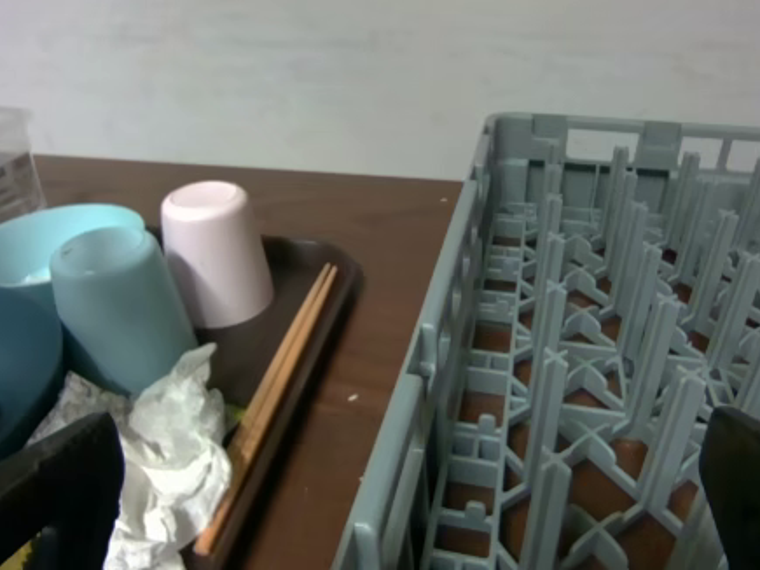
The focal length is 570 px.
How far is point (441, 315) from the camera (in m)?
0.227
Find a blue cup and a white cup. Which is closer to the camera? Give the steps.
Blue cup: pixel (123, 313), depth ≈ 30.9 cm
White cup: pixel (212, 236), depth ≈ 35.7 cm
Compare the depths: 30.9 < 35.7
Closer: blue cup
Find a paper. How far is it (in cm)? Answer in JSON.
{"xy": [172, 422], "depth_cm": 27.5}
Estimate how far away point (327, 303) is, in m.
0.408
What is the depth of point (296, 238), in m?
0.508
